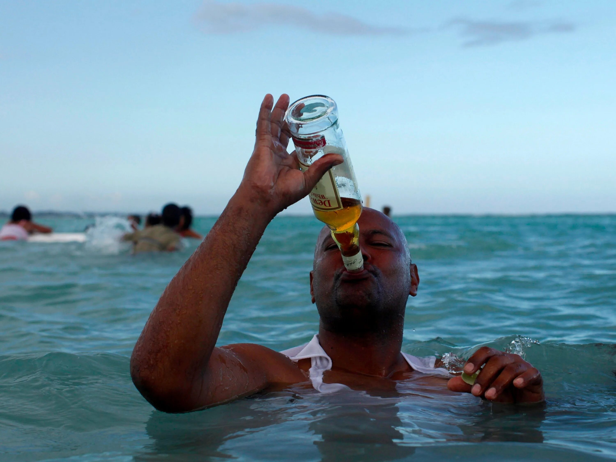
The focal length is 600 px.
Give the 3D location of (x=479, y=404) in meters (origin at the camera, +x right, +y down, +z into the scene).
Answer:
(0.75, 0.76, 2.62)

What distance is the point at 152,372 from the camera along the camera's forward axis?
2.04 m

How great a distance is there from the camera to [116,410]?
293cm

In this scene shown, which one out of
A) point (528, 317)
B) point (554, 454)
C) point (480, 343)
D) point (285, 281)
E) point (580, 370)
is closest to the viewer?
point (554, 454)

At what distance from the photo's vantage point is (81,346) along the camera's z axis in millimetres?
4578

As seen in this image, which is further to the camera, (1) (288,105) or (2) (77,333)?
(2) (77,333)

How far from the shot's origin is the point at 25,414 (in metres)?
2.83

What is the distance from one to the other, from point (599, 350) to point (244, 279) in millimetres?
5269

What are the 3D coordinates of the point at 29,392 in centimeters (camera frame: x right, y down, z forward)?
(-148, 86, 320)

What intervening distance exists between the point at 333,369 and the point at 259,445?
1.05 meters

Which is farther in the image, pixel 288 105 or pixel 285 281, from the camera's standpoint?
pixel 285 281

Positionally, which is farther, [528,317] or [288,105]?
[528,317]

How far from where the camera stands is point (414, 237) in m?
20.1

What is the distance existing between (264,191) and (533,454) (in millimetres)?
1219

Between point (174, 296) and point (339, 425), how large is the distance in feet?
2.59

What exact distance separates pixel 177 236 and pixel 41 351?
8117mm

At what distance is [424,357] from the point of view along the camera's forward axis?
3.64 metres

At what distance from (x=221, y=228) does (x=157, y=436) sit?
90cm

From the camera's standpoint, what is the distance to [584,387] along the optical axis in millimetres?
3273

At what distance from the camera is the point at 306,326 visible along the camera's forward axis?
18.0ft

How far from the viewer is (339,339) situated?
10.3 feet

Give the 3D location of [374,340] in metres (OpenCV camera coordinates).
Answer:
(0.35, 0.57, 3.12)

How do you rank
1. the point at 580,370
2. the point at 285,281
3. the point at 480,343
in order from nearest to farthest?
the point at 580,370, the point at 480,343, the point at 285,281
